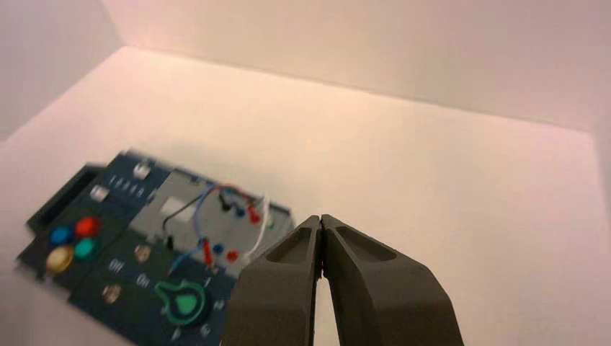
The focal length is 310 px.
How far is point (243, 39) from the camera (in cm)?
68.7
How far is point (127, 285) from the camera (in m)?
0.370
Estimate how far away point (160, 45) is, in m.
0.804
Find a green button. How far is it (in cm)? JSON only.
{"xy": [86, 248], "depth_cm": 39.4}
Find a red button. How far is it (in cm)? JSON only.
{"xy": [88, 225], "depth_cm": 41.2}
